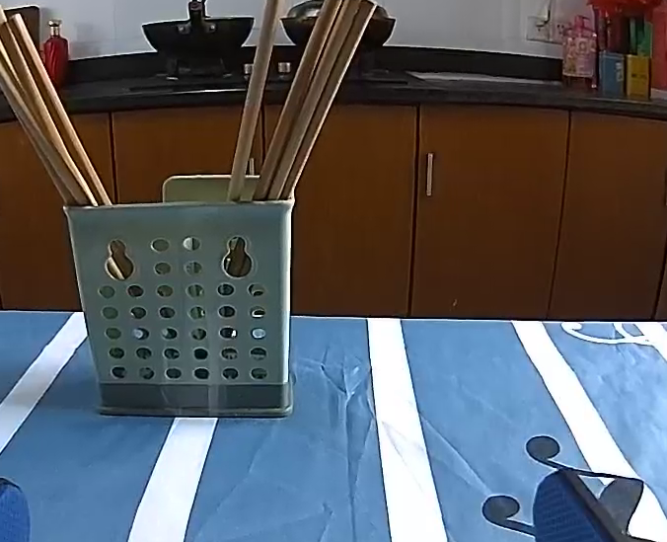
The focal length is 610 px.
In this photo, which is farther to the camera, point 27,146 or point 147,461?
point 27,146

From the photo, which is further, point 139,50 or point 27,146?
point 139,50

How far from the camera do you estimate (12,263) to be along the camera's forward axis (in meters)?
1.493

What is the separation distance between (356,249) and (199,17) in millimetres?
726

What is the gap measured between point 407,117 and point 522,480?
4.072ft

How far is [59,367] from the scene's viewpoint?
1.414 ft

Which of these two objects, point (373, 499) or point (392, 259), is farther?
point (392, 259)

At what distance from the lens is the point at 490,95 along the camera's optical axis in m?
1.457

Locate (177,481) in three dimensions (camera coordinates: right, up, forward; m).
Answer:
(-0.087, -0.118, 0.320)

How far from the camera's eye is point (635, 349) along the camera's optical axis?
0.490 m

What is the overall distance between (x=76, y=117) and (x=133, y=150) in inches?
6.76

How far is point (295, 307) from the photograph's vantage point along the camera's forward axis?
161.5cm

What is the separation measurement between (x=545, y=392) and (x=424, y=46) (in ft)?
5.735

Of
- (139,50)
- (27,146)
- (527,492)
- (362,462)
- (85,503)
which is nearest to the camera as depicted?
(85,503)

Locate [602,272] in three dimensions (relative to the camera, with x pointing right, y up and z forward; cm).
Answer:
(78.1, 0.2, 165.0)

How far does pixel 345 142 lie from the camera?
1475 millimetres

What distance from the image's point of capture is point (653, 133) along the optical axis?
4.967 feet

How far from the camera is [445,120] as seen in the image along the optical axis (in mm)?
1475

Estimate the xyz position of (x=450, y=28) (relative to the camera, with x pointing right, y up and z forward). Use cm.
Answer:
(40.5, 82.3, 193.1)

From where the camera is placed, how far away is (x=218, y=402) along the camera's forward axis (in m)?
0.382

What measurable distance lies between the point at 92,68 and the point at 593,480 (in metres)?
1.969

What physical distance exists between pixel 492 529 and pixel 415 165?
1286 millimetres

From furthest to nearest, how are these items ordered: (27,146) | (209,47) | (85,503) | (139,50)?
(139,50), (209,47), (27,146), (85,503)
